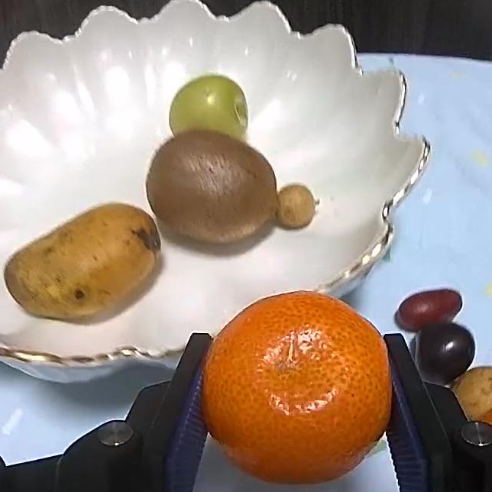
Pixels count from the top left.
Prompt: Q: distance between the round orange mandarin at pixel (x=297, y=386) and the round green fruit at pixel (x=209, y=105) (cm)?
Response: About 20.1 cm.

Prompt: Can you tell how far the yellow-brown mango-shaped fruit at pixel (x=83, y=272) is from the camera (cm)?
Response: About 18.0 cm.

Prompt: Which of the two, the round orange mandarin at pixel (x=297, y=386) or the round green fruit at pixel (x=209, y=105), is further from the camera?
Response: The round green fruit.

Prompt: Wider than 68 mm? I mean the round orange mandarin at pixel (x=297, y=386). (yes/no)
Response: No.

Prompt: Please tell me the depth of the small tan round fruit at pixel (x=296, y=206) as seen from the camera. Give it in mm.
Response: About 234 mm.

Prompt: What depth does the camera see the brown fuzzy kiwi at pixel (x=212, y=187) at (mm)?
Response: About 207 mm.

